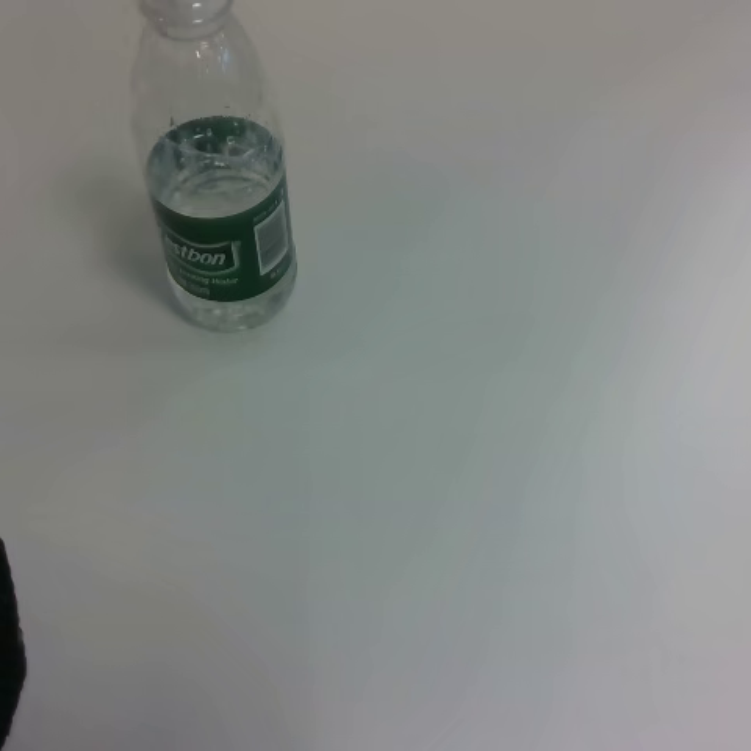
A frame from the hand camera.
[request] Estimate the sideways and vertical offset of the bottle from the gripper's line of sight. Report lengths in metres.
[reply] You'd go 0.072m left and 0.024m up.
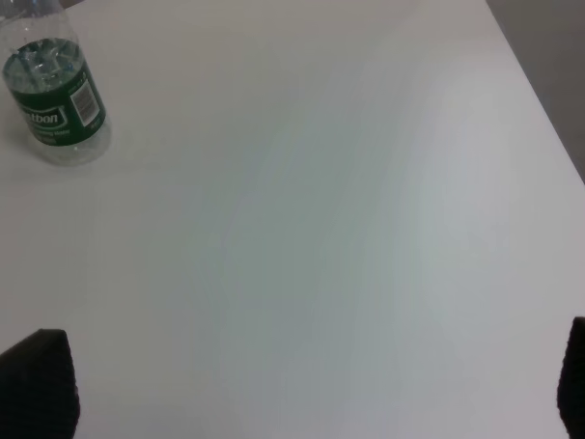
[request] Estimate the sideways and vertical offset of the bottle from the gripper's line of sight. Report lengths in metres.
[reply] You'd go 0.179m left and 0.034m up.
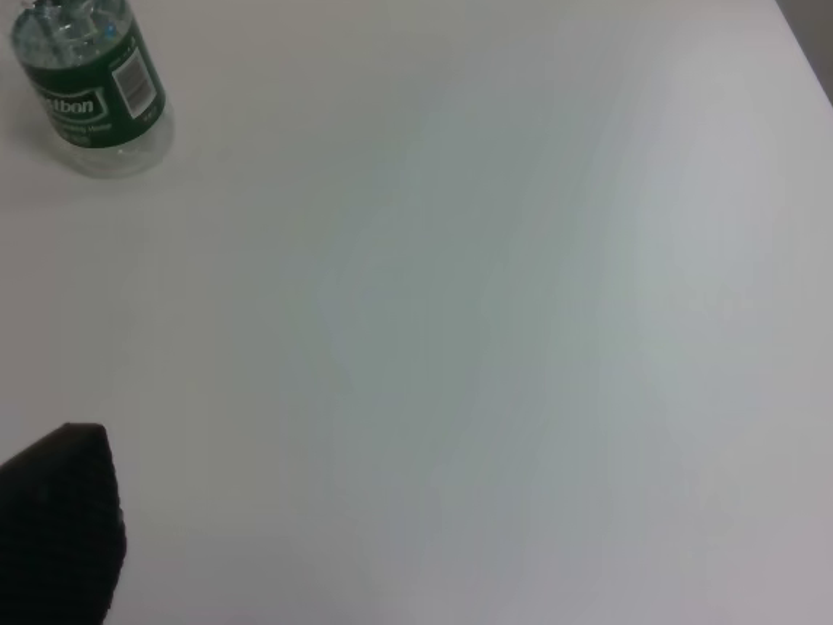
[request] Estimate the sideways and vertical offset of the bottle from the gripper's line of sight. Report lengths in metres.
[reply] You'd go 0.177m left and 0.027m up.
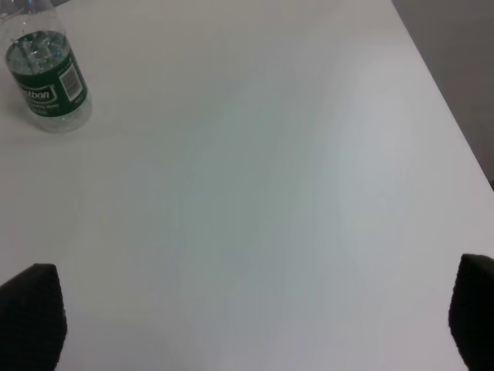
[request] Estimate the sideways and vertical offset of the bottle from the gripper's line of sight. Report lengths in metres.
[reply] You'd go 0.179m left and 0.030m up.
